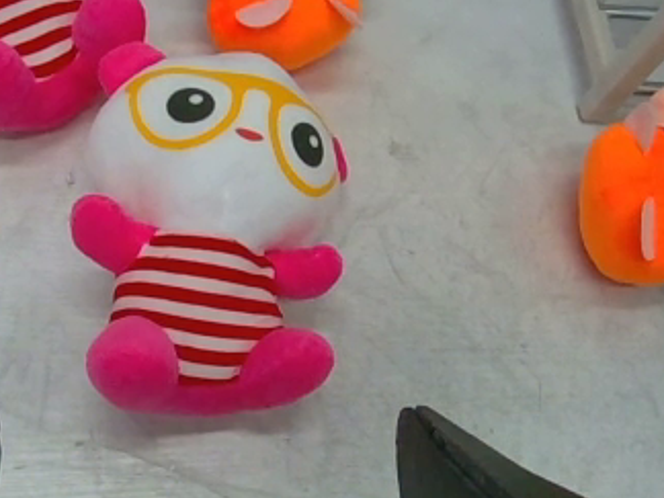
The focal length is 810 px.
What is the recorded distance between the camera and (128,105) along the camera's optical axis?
37.4cm

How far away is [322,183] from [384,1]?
201 millimetres

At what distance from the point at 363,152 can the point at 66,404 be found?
22.5 cm

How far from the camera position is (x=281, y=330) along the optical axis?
0.366 meters

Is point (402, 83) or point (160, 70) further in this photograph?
point (402, 83)

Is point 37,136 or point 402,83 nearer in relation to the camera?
point 37,136

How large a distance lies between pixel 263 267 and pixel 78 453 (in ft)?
0.415

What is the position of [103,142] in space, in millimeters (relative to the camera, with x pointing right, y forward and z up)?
(-107, 374, 50)

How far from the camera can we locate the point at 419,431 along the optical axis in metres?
0.134

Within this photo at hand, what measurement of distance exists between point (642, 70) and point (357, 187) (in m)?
0.175

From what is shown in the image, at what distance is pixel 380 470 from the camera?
0.405 meters

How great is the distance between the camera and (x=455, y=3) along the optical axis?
21.93 inches

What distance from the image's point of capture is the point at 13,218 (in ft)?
1.358

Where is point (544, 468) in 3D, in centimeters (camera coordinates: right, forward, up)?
(11.0, 42.8, -11.5)

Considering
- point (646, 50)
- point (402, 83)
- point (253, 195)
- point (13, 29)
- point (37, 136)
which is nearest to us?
point (253, 195)

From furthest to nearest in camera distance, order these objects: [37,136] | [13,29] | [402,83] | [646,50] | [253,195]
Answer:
[402,83]
[646,50]
[37,136]
[13,29]
[253,195]

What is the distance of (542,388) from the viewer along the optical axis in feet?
1.471

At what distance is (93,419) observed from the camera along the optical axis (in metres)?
0.379

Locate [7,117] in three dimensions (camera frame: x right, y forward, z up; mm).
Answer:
(-166, 401, 67)

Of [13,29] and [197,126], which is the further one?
[13,29]

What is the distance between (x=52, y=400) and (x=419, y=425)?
0.954ft

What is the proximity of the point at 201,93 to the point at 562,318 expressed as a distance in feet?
0.786

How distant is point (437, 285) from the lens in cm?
46.1
